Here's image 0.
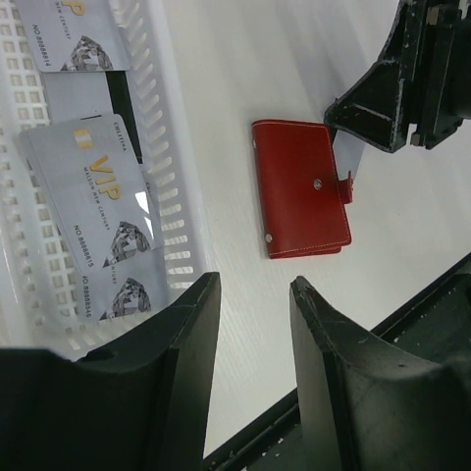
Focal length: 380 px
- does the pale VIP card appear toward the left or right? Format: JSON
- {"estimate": "left"}
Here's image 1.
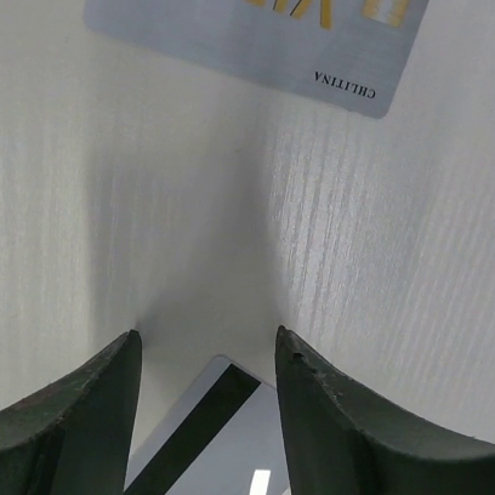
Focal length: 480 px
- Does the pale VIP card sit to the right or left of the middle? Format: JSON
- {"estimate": "right"}
